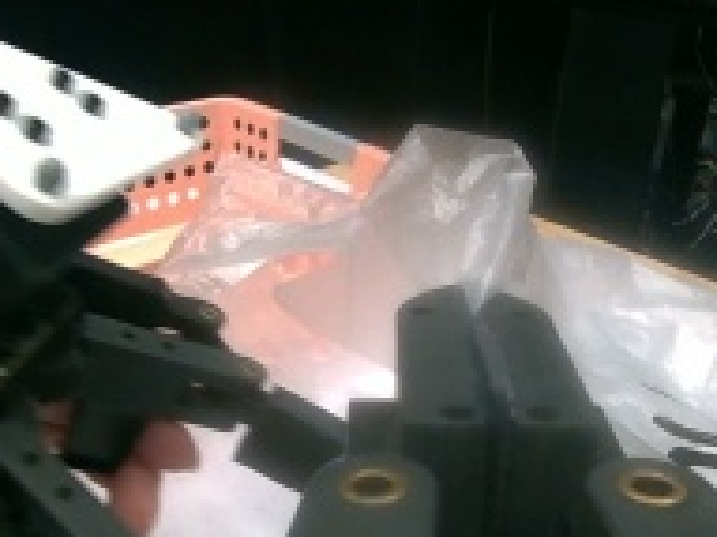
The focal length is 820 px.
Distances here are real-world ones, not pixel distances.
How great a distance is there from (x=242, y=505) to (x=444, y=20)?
127.4 centimetres

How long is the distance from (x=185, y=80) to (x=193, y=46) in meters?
0.053

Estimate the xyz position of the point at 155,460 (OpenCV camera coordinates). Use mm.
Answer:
(-56, 53, 226)

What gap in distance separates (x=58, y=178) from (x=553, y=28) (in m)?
1.488

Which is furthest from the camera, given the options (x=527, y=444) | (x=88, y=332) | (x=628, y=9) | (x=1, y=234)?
(x=628, y=9)

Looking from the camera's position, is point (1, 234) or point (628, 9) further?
point (628, 9)

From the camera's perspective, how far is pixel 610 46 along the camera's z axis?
5.163 ft

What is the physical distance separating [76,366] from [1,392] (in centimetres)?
3.0

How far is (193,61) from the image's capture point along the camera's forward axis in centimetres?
133.1

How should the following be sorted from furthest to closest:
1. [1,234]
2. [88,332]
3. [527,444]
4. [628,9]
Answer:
1. [628,9]
2. [88,332]
3. [1,234]
4. [527,444]

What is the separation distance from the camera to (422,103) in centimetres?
150.6

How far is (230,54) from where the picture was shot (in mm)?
1367

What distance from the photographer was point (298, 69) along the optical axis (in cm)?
144.8

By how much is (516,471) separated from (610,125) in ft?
5.468

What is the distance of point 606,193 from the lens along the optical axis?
170.3 centimetres

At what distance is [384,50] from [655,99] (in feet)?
1.920

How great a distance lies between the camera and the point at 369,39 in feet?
4.853

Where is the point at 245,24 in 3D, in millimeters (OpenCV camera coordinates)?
(-179, -392, 1365)

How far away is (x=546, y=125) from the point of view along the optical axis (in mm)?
1584

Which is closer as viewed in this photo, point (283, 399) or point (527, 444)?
point (527, 444)

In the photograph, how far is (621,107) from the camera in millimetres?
1634

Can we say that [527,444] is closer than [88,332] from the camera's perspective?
Yes

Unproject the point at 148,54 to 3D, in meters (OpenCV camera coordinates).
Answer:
(-0.314, -0.320, 1.276)
